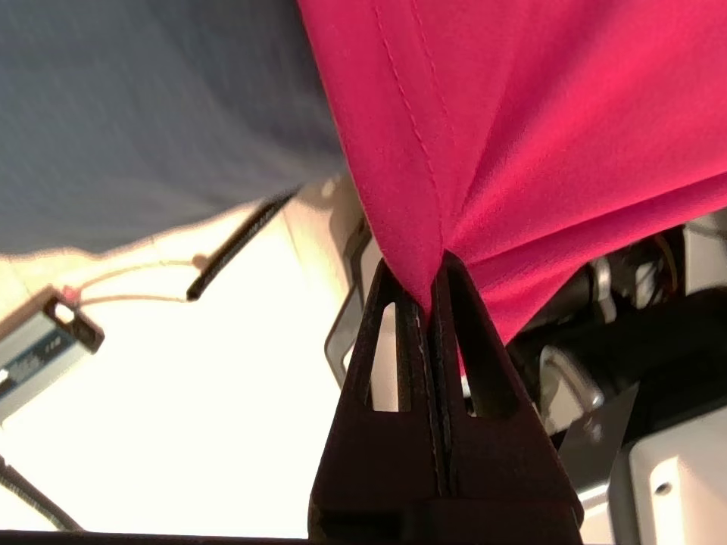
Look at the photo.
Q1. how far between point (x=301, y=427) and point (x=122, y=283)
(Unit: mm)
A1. Around 422 millimetres, point to point.

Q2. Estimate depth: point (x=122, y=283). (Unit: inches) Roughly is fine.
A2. Close to 30 inches.

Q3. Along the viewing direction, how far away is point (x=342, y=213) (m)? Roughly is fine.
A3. That's 0.77 metres.

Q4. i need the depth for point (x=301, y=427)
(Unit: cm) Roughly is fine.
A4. 95 centimetres or so.

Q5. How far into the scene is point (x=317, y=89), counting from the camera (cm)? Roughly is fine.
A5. 16 centimetres, roughly.

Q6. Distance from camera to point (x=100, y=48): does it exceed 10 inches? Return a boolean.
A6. False

